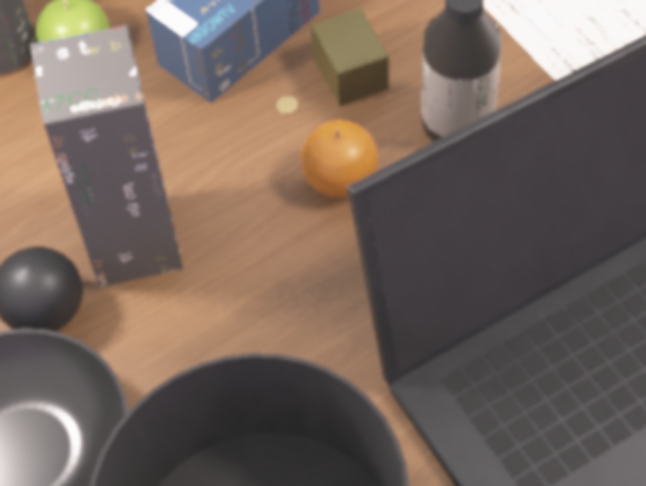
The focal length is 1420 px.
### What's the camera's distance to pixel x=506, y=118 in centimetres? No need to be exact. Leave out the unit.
93

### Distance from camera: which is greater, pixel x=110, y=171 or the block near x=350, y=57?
block near x=350, y=57

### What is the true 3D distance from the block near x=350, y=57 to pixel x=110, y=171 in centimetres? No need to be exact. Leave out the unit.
26

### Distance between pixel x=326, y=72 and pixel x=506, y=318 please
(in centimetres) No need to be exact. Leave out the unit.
28

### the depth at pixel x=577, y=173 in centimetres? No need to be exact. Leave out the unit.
101

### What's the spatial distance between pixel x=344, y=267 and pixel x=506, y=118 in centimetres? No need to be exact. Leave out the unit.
24

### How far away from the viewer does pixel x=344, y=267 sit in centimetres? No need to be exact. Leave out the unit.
112

